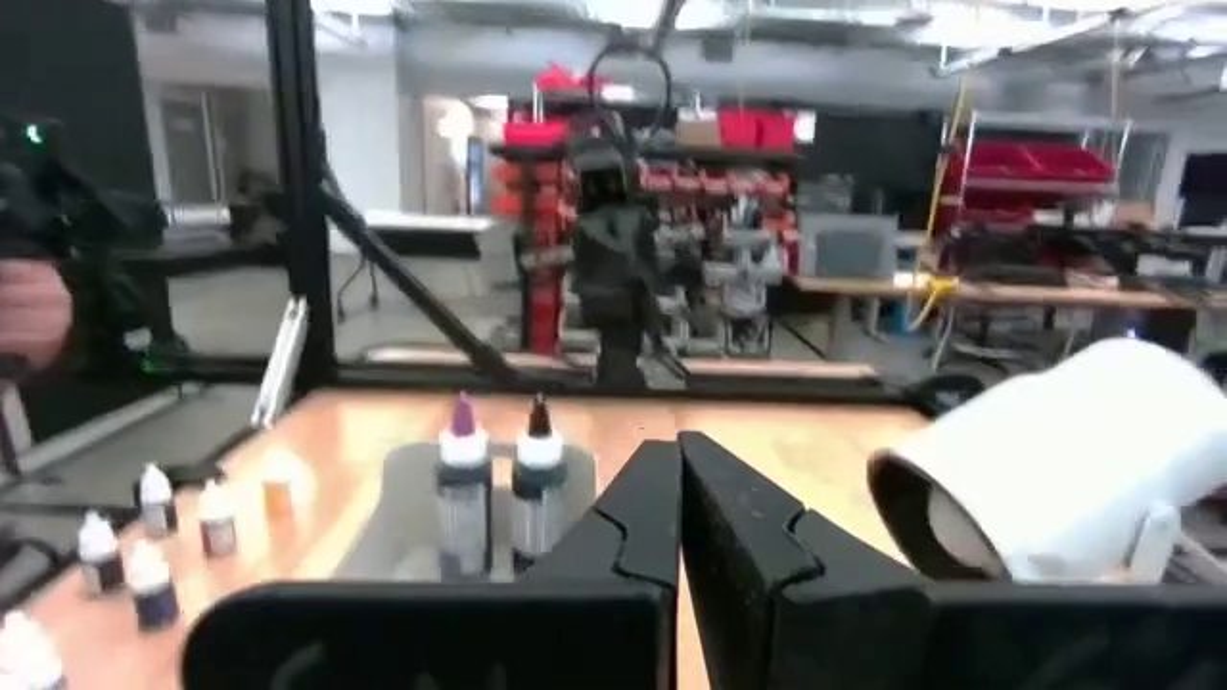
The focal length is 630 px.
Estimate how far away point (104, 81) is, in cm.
242.2
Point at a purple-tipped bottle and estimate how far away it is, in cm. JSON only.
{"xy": [463, 470], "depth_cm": 37.4}
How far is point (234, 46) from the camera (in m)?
4.071
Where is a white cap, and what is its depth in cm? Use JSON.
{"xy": [156, 485], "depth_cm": 42.7}
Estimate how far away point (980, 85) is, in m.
4.181
